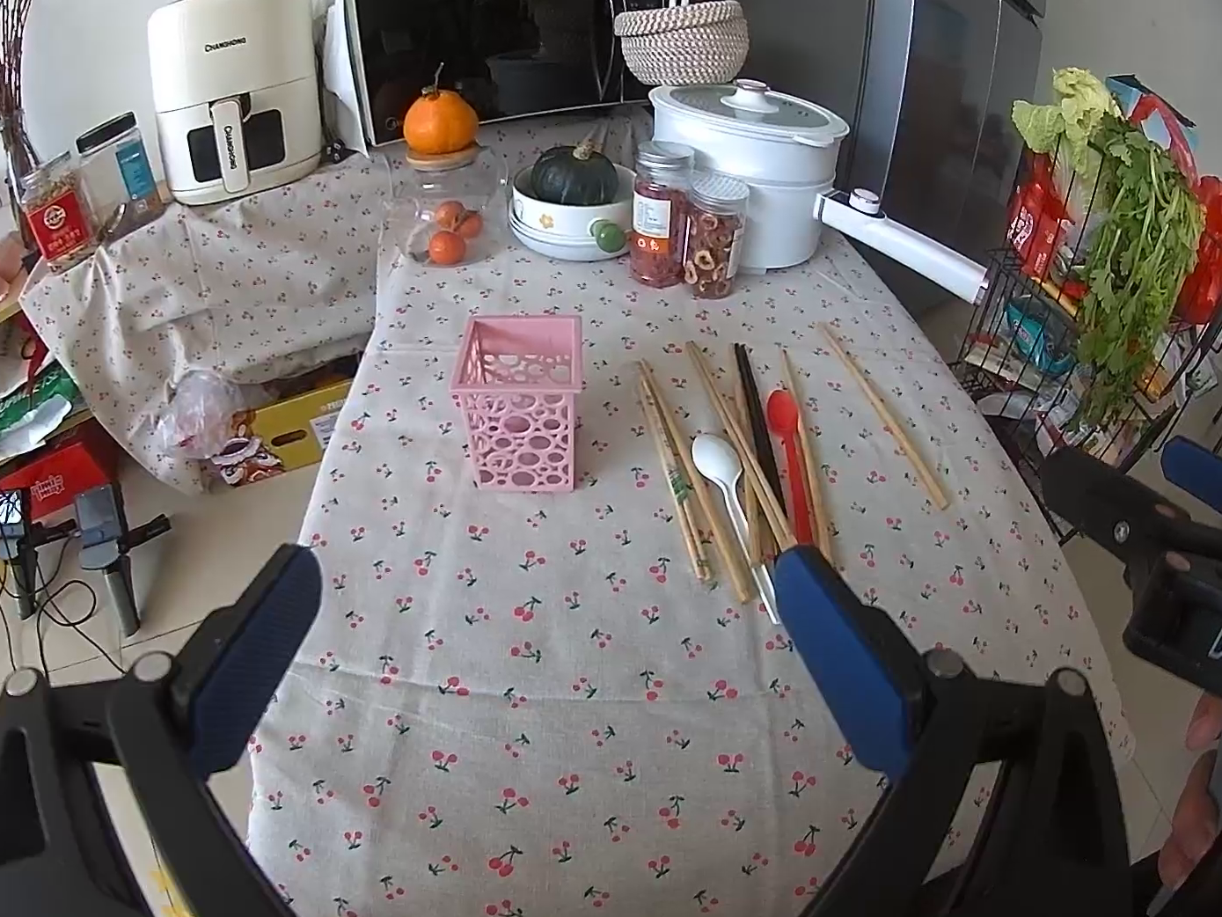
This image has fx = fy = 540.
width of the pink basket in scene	70 millimetres
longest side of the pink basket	118 millimetres
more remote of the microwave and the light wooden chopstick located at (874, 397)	The microwave
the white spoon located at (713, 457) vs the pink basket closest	The pink basket
